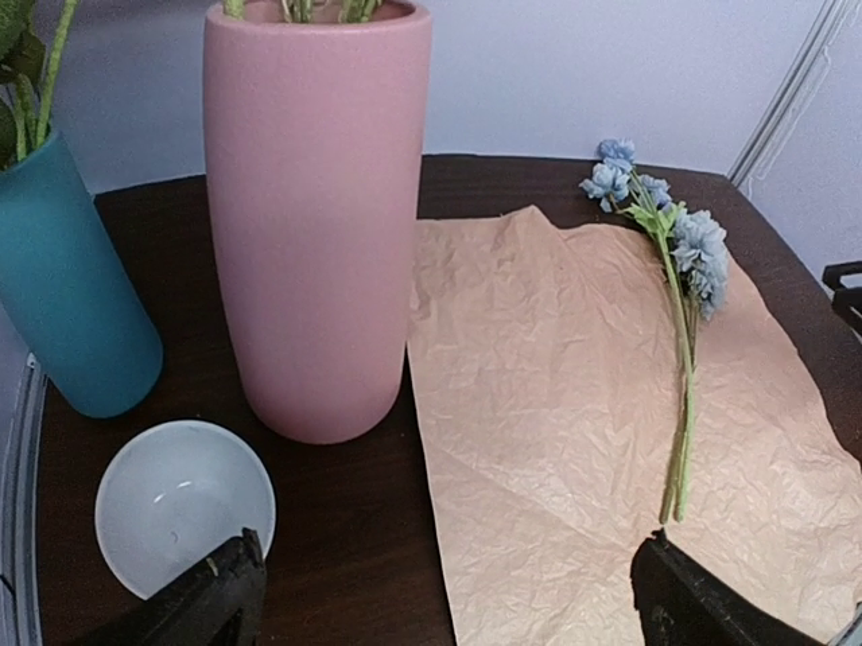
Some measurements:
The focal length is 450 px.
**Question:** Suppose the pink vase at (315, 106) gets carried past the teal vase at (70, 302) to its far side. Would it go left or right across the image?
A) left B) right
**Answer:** A

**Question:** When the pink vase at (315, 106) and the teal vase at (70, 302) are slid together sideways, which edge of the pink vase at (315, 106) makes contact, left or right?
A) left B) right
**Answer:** A

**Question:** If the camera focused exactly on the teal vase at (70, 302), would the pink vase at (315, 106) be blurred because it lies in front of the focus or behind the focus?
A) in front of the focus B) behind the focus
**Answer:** A

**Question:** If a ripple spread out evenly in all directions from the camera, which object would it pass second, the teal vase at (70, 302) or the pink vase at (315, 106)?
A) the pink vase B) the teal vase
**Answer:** B

